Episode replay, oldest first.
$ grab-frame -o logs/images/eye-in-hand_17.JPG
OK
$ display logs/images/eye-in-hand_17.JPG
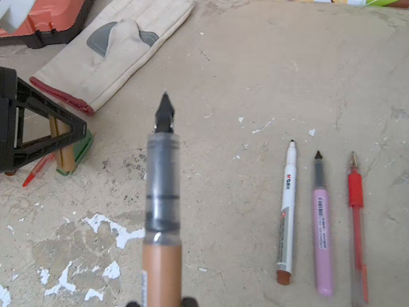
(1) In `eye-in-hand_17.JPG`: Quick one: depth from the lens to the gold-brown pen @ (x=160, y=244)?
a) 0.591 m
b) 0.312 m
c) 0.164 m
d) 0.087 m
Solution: d
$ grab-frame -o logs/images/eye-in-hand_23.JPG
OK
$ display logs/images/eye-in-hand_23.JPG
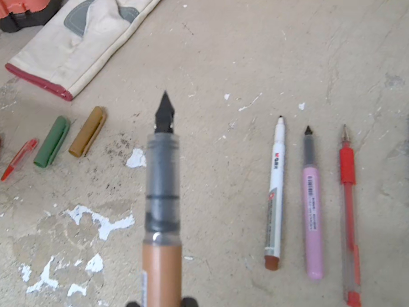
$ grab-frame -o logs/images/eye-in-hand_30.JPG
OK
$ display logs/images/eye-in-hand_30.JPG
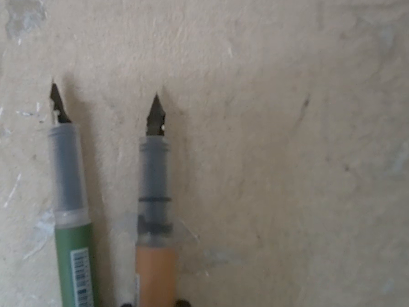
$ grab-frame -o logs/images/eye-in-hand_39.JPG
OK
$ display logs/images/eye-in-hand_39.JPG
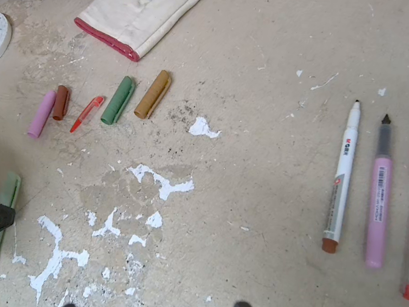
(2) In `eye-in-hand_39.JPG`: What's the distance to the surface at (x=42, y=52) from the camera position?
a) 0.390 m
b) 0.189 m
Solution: a
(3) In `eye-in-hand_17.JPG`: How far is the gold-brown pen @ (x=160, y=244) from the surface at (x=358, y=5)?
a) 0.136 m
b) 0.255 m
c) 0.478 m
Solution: c
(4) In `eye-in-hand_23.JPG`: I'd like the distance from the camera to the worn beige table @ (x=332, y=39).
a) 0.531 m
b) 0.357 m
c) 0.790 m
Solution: b
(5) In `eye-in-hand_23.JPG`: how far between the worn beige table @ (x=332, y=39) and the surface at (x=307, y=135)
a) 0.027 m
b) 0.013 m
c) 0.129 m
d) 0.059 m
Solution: c
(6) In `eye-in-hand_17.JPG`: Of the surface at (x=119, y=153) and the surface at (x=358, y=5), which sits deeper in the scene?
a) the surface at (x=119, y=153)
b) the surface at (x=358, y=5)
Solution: b
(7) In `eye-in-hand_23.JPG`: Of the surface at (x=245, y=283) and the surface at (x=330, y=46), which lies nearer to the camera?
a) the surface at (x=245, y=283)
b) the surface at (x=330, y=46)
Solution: a
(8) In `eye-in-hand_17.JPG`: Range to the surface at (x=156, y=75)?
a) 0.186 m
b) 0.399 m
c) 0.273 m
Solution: b
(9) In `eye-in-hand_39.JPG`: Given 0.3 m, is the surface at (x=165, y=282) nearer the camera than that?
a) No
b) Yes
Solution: b
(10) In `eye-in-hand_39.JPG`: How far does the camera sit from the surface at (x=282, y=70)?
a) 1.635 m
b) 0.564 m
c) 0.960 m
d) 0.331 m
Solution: d
